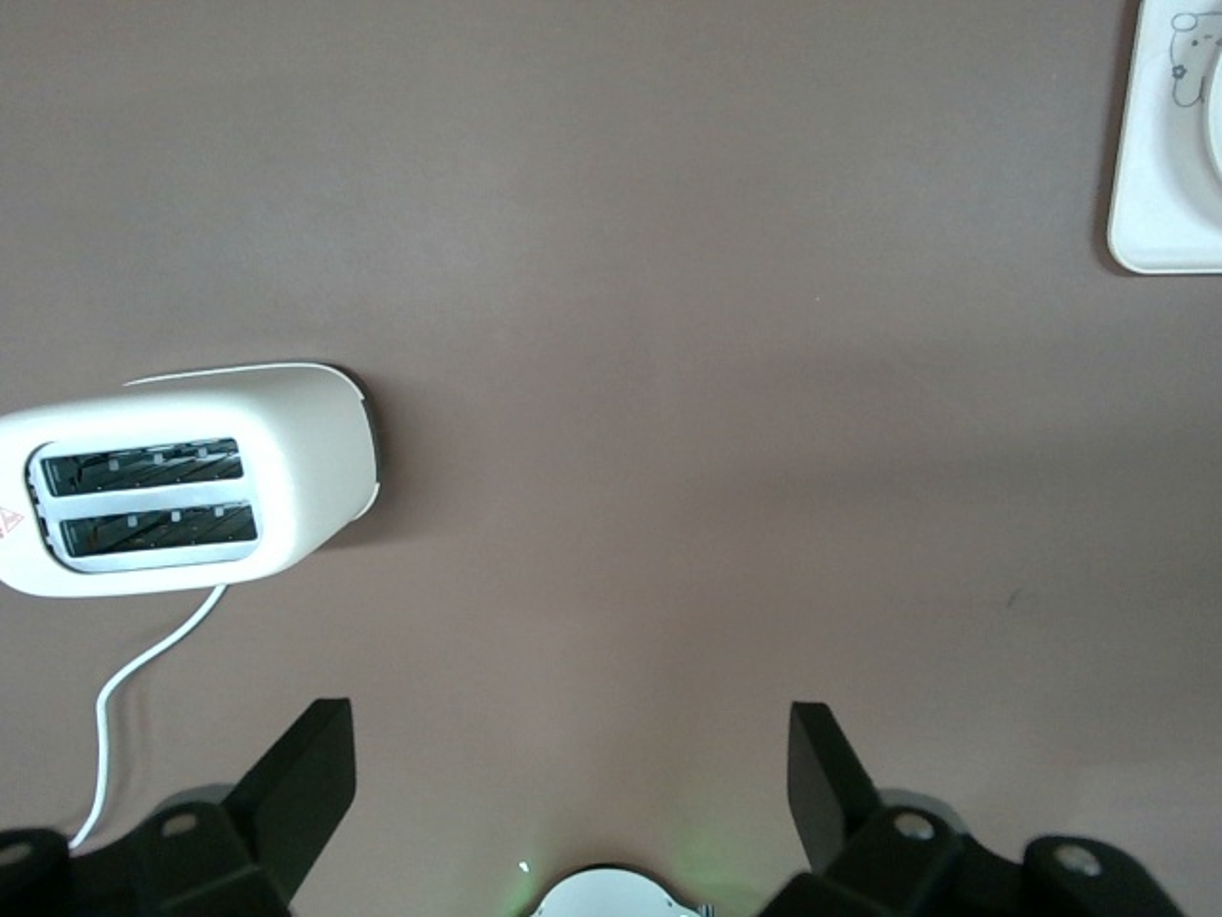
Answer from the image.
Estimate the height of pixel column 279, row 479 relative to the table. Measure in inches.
6
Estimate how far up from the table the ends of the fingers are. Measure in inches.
18
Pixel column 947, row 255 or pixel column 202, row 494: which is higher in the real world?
pixel column 202, row 494
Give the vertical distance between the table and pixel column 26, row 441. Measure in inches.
6
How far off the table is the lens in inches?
24
